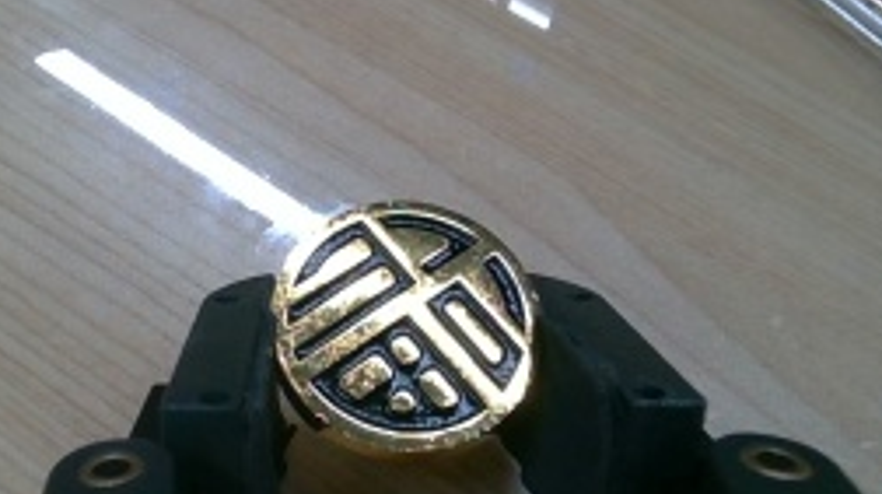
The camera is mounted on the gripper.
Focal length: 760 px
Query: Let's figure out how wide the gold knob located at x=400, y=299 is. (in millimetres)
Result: 28
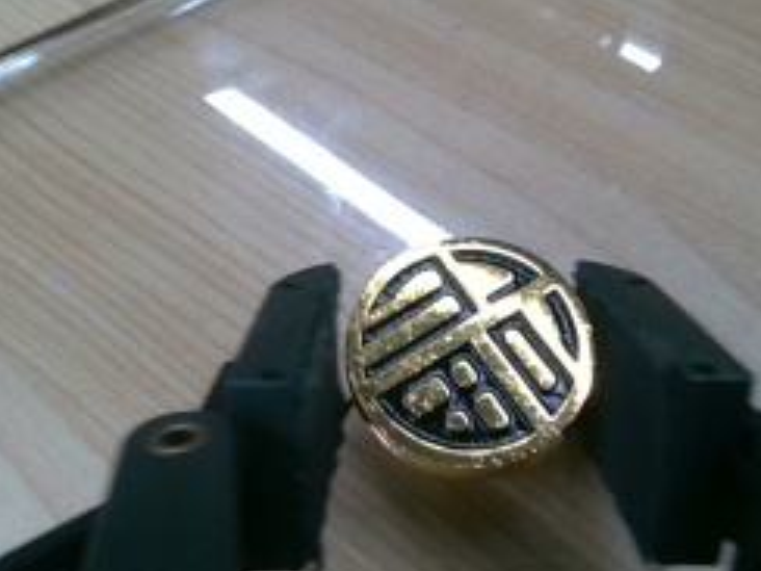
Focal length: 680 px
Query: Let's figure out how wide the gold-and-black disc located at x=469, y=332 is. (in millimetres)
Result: 27
